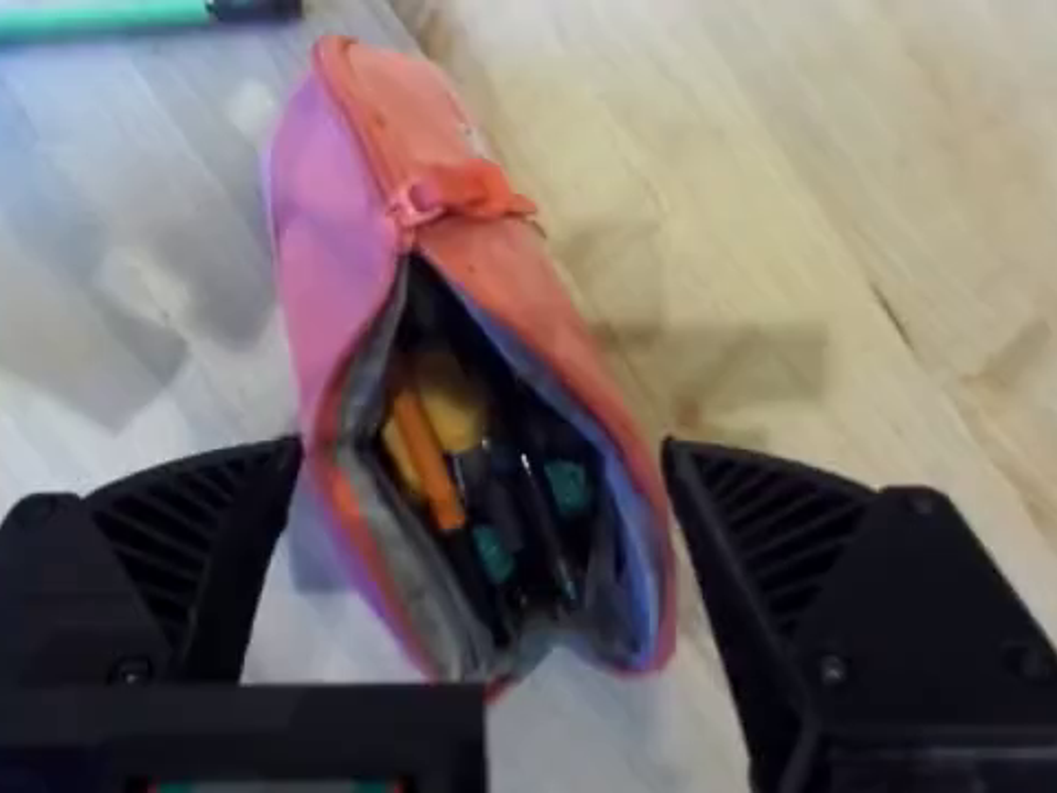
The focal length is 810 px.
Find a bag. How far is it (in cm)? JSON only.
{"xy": [408, 241], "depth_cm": 20.9}
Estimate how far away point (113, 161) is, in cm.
30.7
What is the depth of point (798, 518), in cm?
14.8
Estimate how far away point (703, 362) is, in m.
0.31
